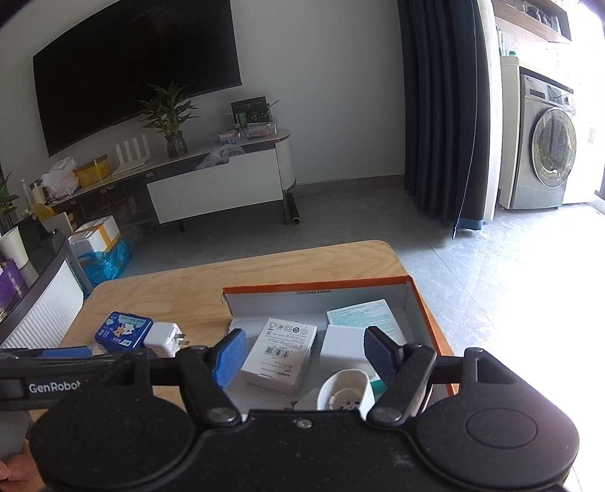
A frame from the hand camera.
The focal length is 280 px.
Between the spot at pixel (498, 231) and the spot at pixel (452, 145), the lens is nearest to the spot at pixel (452, 145).
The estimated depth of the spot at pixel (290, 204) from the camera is 56.3 in.
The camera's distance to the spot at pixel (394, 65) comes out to 47.1 in.
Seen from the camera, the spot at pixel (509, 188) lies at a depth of 47.6 in.
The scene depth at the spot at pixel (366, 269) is 15.8 in.
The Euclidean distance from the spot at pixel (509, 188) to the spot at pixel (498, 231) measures 13.6 in.
